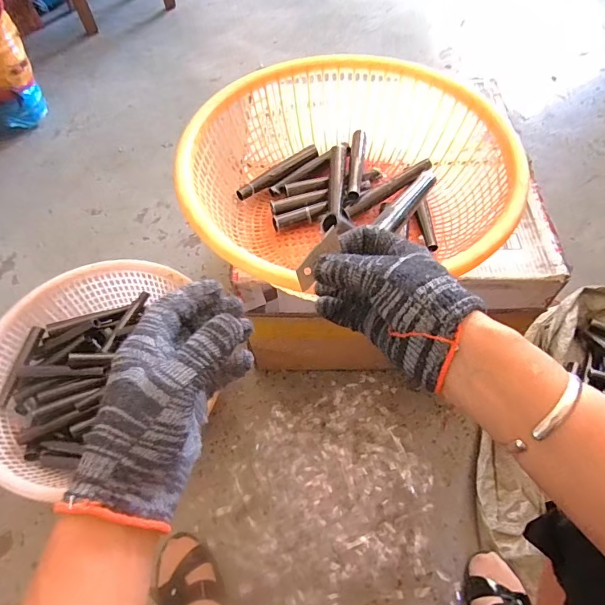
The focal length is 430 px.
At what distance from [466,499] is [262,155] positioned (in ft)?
2.081

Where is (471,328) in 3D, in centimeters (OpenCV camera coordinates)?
(10.2, 1.6, 25.9)

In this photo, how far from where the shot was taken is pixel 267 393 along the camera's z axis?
0.801 meters

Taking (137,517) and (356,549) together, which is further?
(356,549)

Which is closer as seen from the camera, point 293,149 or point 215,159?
point 215,159

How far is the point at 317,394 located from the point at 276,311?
0.245 meters

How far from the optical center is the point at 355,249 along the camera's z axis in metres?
0.322

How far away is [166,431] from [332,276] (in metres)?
0.148

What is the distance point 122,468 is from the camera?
0.220m

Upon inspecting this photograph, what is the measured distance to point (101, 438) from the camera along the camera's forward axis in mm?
227

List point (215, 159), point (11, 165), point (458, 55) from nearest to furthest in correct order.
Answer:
1. point (215, 159)
2. point (11, 165)
3. point (458, 55)

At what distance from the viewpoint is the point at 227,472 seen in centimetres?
71.7

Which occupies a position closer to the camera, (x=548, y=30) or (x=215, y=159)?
(x=215, y=159)

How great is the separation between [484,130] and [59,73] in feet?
4.238

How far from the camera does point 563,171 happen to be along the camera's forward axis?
1069mm

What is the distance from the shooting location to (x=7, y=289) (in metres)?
0.928

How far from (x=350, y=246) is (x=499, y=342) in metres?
0.125

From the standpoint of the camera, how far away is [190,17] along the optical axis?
1468 millimetres

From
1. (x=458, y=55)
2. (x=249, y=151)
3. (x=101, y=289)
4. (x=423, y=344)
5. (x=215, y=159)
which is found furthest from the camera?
(x=458, y=55)

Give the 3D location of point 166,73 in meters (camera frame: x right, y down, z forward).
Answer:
(-0.408, -0.688, 1.282)

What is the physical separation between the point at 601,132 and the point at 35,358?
1.417 meters

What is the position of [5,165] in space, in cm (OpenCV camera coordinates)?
(-77.9, -36.1, 111.8)

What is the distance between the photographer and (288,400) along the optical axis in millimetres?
784
